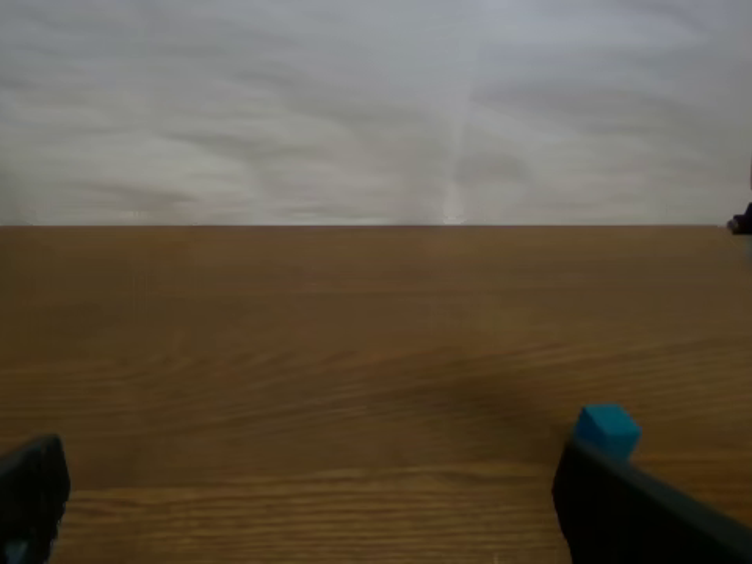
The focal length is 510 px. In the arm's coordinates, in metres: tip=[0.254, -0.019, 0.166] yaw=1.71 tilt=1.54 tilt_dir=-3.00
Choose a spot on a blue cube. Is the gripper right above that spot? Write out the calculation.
Blue cube: pixel (607, 430)
Going straight down, the gripper lands: below the image
Gap right in the image ≈ 0.187 m
Gap up in the image ≈ 0.181 m
Image right, in the arm's axes = (cos(yaw), sin(yaw)) = (cos(1.71), sin(1.71)) = (-0.139, 0.990)
Image up, in the arm's axes = (-sin(yaw), cos(yaw)) = (-0.990, -0.139)
Move = gap right × image right + gap up × image up = 0.187 × (-0.139, 0.990) + 0.181 × (-0.990, -0.139) = (-0.205, 0.160) m
Goal = tip + move = (0.254, -0.019) + (-0.205, 0.160) = (0.049, 0.141) m
Length of the move = √((-0.205)² + 0.160²) = 0.260 m
Lined up (within 0.02 m)? 0.260 ≥ 0.02, so no
